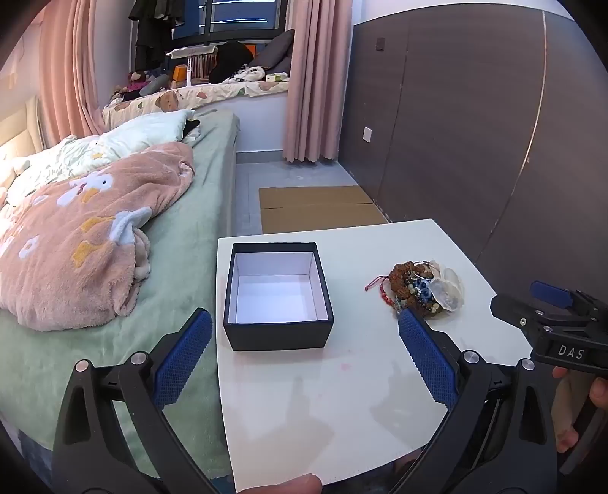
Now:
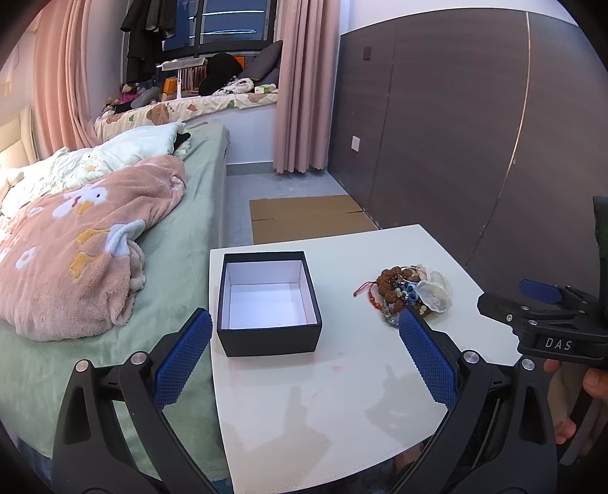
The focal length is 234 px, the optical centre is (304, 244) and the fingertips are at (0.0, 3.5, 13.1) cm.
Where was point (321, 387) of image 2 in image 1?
[328, 385]
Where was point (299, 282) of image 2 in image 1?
[309, 275]
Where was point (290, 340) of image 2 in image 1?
[299, 336]
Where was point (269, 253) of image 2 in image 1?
[279, 243]
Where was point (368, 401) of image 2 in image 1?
[373, 398]
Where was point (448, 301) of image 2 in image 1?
[461, 300]
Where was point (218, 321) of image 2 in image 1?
[225, 314]
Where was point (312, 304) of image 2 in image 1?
[324, 298]
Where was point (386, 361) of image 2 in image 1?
[393, 358]
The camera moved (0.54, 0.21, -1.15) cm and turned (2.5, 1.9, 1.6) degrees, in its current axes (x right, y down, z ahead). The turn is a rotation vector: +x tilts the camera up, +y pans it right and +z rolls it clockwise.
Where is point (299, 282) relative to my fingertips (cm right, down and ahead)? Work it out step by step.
In image 1: (309, 275)
Lens distortion: small
With the camera's turn undone = (309, 275) rotated by (-2.5, -1.9, -1.6) degrees = (302, 285)
Disparity in x = 302 - 299 = 3 px, too small to triangulate
Estimated depth ≈ 33.0 cm
Right of the camera = (x - centre x) * depth / focal length = (299 - 304) * 33.0 / 234 = -0.7 cm
Down from the camera = (y - centre y) * depth / focal length = (282 - 244) * 33.0 / 234 = 5.4 cm
From the fingertips = (right, down, depth) - fingertips = (-0.7, 5.4, 33.0) - (0.0, 3.5, 13.1) = (-0.7, 1.9, 19.9) cm
Is that point where the fingertips would close? no
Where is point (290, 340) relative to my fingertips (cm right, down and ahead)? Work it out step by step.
In image 1: (299, 336)
Lens distortion: small
With the camera's turn undone = (299, 336) rotated by (-2.5, -1.9, -1.6) degrees = (294, 348)
Disparity in y = 348 - 340 = 8 px, too small to triangulate
Estimated depth ≈ 22.9 cm
Right of the camera ≈ -1.4 cm
Down from the camera ≈ 10.0 cm
From the fingertips = (right, down, depth) - fingertips = (-1.4, 10.0, 22.9) - (0.0, 3.5, 13.1) = (-1.4, 6.5, 9.8) cm
Is that point where the fingertips would close? no
